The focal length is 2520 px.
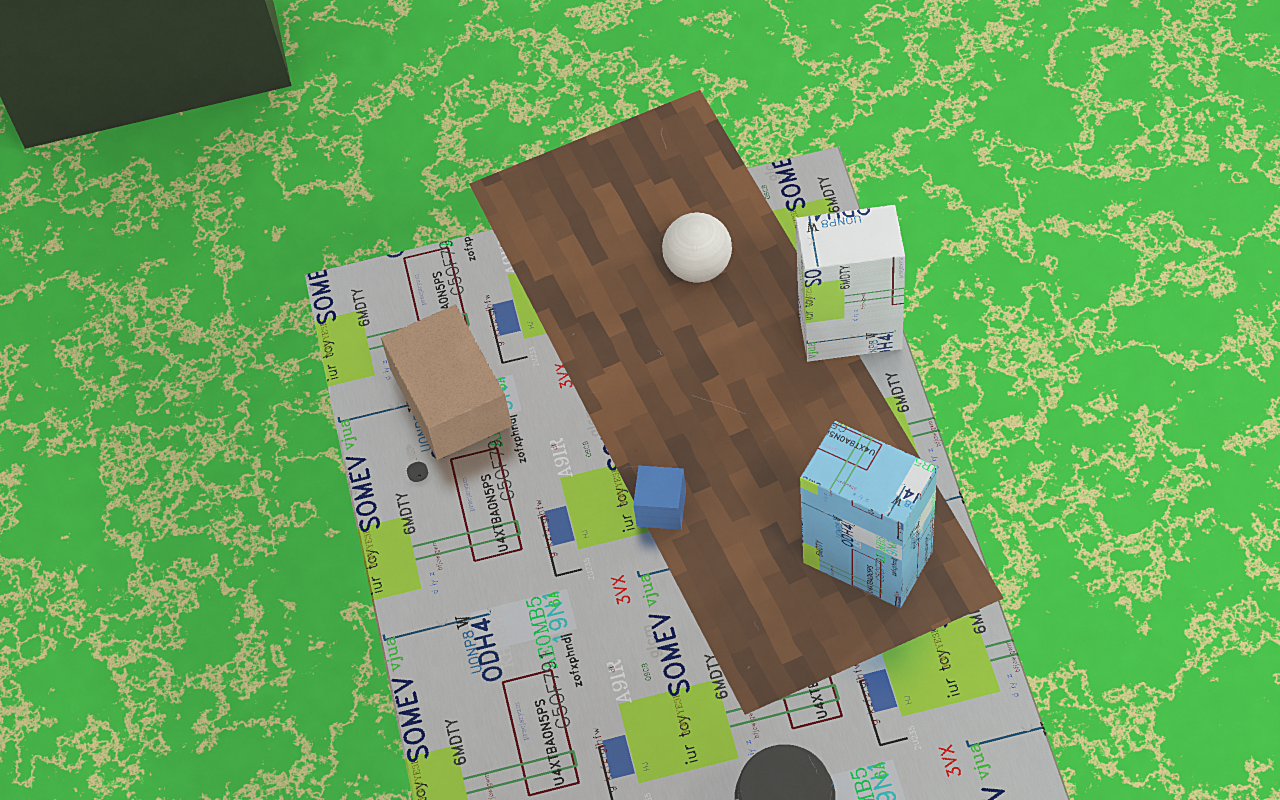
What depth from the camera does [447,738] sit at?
86.90 inches

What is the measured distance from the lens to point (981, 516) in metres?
3.183

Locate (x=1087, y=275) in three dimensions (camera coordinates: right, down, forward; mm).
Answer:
(596, -166, 3356)

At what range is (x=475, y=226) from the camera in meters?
3.470

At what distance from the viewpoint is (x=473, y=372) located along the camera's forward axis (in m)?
2.329

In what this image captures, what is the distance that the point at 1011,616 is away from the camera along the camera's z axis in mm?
3109

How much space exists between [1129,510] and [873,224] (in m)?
1.041

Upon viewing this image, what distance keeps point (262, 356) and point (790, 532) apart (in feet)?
4.222

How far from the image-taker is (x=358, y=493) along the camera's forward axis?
2.340m

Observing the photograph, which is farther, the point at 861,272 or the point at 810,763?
the point at 861,272

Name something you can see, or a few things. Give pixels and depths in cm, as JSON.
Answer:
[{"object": "box", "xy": [868, 513], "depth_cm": 212.0}]

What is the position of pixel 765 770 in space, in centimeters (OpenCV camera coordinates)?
(10.1, 30.0, 203.7)

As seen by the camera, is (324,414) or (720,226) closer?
(720,226)

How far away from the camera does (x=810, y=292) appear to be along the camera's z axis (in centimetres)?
227.6

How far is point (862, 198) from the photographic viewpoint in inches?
135.68

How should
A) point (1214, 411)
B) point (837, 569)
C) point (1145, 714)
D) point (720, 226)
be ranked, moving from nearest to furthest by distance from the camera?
point (837, 569) → point (720, 226) → point (1145, 714) → point (1214, 411)

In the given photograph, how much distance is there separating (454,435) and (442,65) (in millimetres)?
1390

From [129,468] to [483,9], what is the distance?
2.852ft
